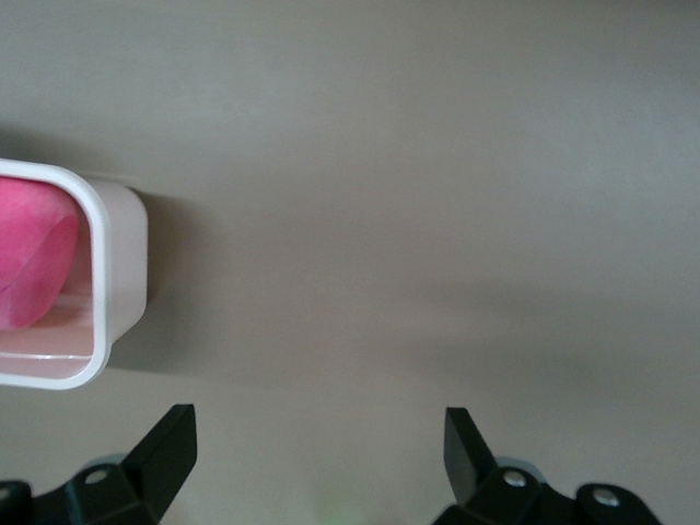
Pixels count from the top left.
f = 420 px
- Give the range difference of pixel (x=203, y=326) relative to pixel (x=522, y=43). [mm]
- Along the viewing axis, pixel (x=203, y=326) lies beyond pixel (x=522, y=43) by 88 millimeters.
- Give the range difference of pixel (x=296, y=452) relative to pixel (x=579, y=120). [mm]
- Along the viewing axis, pixel (x=296, y=452) lies beyond pixel (x=579, y=120) by 110 millimeters.
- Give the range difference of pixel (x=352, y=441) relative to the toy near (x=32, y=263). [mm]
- Along the viewing axis, pixel (x=352, y=441) lies beyond the toy near (x=32, y=263) by 158 millimeters.
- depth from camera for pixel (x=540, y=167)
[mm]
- From the look of it, pixel (x=540, y=167) is 523 millimeters from the camera.
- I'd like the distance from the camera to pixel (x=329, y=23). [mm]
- From the lens, pixel (x=329, y=23) is about 495 millimeters away.
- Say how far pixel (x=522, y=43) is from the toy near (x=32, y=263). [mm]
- The 3D distance between pixel (x=522, y=43) and the toy near (x=32, y=263) comes to 607 millimeters.
